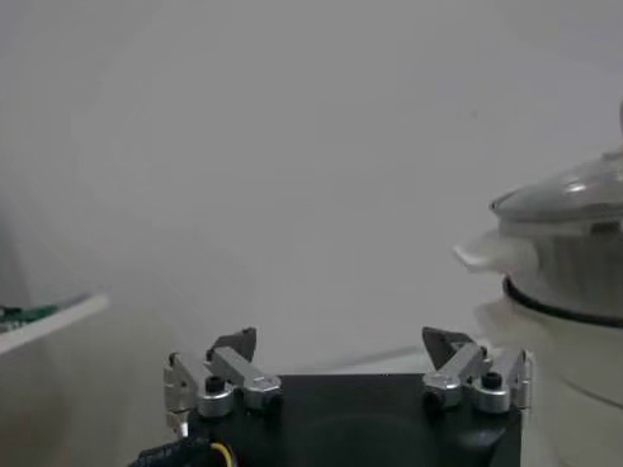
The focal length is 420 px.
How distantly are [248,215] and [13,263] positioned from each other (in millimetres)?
447

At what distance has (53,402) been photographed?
758 mm

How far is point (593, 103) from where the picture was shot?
0.572 metres

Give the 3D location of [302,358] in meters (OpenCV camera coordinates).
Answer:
(-0.015, 0.203, 0.675)

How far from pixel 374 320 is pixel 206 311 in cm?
27.8

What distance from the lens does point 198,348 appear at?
0.702 m

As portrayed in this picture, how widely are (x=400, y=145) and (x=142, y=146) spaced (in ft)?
1.362

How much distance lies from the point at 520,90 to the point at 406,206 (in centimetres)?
22.7

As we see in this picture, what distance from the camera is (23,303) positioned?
2.461 feet

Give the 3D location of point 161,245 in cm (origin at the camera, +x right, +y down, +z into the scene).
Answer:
(-24.9, 2.0, 69.7)

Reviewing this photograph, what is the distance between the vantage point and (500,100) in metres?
0.592

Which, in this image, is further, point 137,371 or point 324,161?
point 137,371

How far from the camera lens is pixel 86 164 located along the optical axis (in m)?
0.707

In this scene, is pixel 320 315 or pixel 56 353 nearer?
pixel 320 315

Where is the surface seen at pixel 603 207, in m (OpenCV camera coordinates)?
(0.163, -0.014, 0.228)

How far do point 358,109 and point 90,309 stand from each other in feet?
1.555

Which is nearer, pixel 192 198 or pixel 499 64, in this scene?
pixel 499 64

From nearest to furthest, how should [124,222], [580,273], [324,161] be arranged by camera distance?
1. [580,273]
2. [324,161]
3. [124,222]

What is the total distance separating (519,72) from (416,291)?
34.7 centimetres

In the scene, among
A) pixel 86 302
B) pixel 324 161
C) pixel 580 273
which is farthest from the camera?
pixel 324 161

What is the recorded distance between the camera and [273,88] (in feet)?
2.112

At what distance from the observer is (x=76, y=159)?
0.710m

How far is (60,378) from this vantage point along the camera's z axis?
29.58 inches
